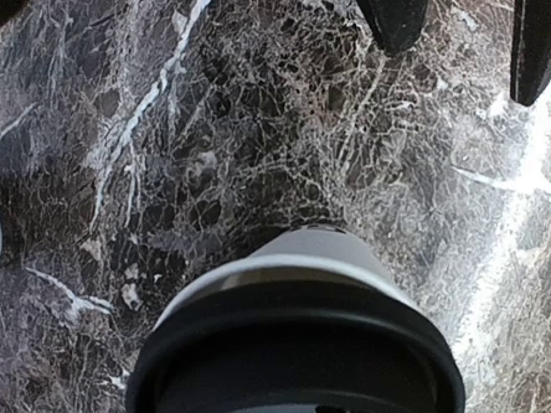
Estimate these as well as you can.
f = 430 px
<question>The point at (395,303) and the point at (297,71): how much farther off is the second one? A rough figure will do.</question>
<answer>4 inches</answer>
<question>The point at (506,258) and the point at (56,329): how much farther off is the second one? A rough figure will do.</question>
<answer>2 inches</answer>
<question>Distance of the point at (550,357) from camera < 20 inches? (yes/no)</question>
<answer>Yes</answer>
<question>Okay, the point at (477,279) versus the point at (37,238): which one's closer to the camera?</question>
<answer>The point at (477,279)</answer>
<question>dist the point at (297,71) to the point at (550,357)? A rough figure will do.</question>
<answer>8 inches</answer>
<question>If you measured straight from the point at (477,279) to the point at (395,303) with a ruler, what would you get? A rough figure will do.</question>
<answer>5 inches</answer>
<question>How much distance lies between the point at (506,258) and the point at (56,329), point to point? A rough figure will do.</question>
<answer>11 inches</answer>
